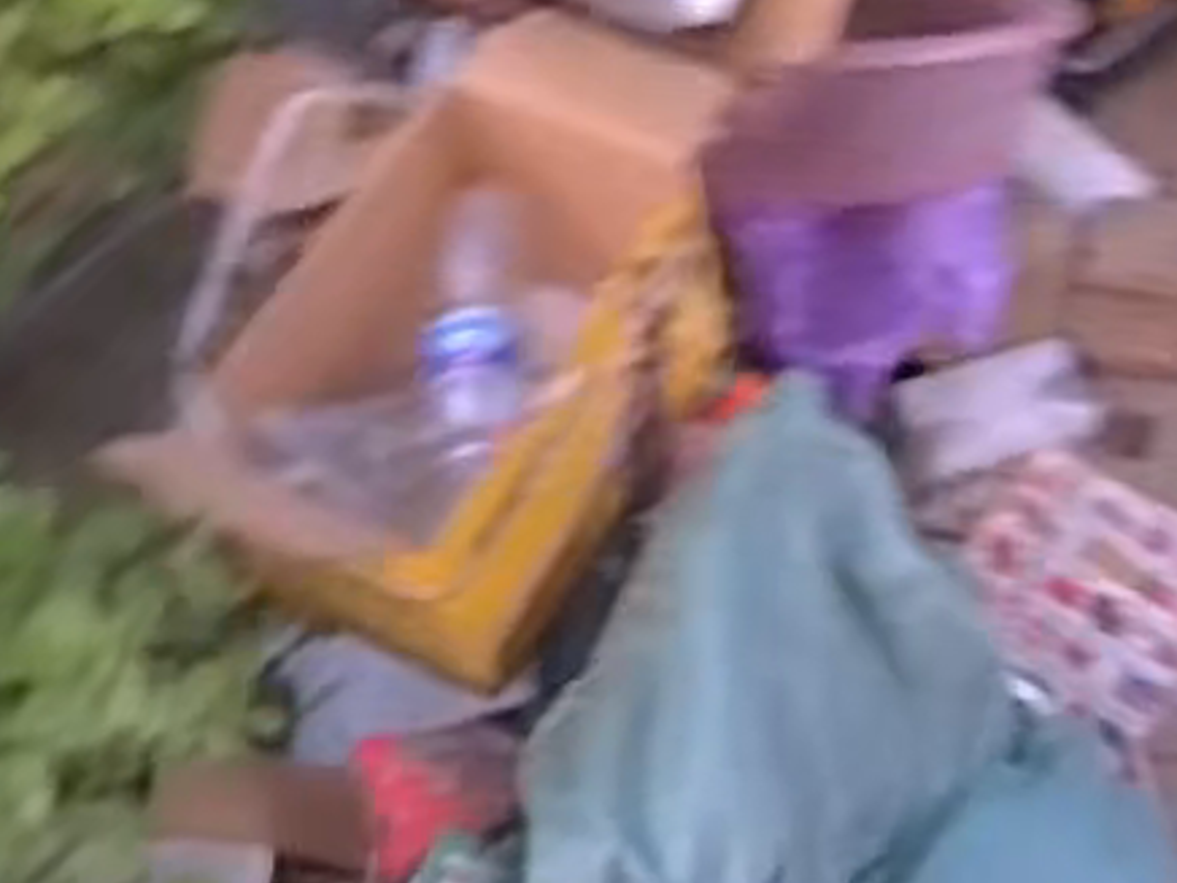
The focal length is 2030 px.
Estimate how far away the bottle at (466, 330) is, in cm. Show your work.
Edge pixels: (473, 193), (473, 467)
Real span ≈ 18.2 cm
Span in the image = 467 - 193 = 274 px
Distance = focal length × real span / span in the image = 2030 × 18.2 / 274 = 134.8 cm
